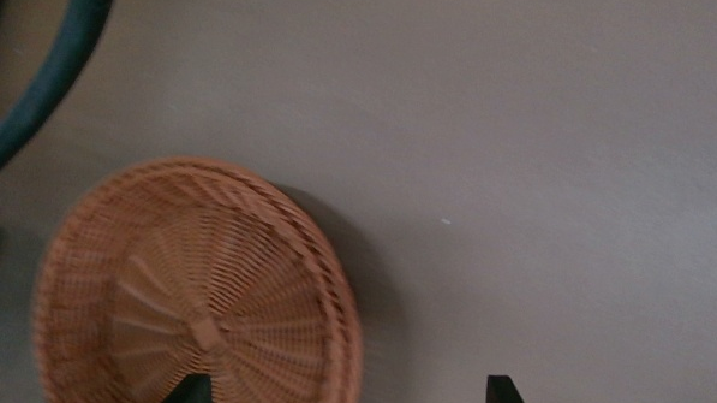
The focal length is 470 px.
[request] Please report the left/right offset of the reddish-brown wicker basket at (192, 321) from the gripper. No need to be exact. Reply in plain English.
[reply] The lateral move that lines the hand up with the reddish-brown wicker basket is 6 in to the left.
[request] How far forward along the tool axis does the reddish-brown wicker basket sit relative to the gripper's fingertips? No need to be exact. Reply in plain English.
[reply] Along where the gripper points, the separation between its tips and the reddish-brown wicker basket is 9 in.
